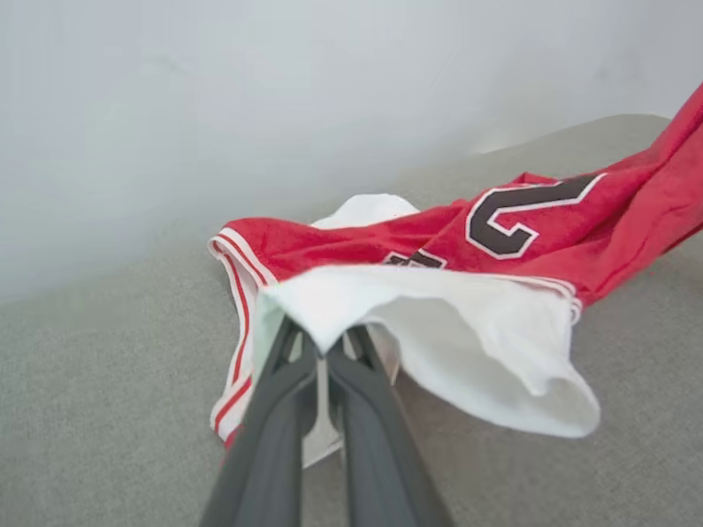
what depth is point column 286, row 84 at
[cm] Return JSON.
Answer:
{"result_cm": 55}
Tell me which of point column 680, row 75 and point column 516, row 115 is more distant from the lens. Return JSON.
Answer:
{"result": "point column 680, row 75"}
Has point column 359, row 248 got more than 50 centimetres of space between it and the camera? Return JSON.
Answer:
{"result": false}
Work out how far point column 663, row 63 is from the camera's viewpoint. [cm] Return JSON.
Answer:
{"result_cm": 92}
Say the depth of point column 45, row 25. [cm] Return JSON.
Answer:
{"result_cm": 39}
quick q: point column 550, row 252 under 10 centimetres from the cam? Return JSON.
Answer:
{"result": false}
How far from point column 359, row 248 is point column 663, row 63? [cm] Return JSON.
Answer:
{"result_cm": 99}
